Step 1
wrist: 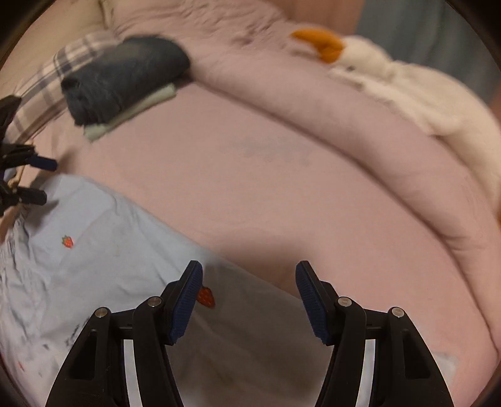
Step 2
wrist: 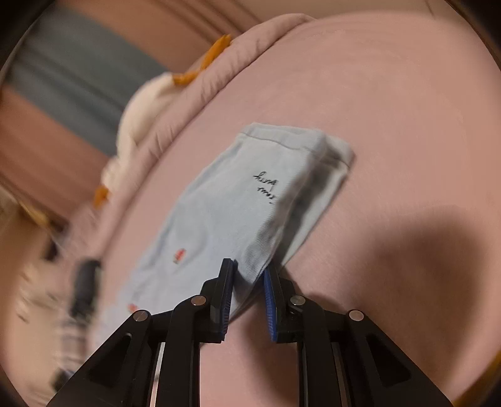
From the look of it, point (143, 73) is 32.2 inches from the camera.
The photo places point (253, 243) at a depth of 4.4 inches.
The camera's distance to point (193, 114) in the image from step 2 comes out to 17.3 inches.
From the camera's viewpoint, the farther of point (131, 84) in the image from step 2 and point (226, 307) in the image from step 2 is point (131, 84) in the image from step 2.
